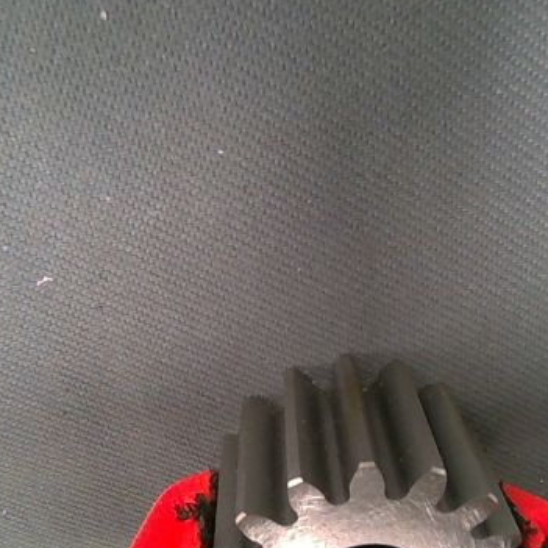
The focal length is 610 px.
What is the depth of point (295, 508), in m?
0.074
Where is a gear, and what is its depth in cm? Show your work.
Pixel: (366, 520)
Opposite edges: (217, 515), (509, 515)
Span in pixels = 509 - 217 = 292 px
Actual span: about 3.9 cm
Depth = focal length * actual span / span in pixels = 610 * 3.9 / 292 = 8.1 cm
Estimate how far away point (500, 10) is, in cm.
6.8
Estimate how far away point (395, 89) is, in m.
0.072
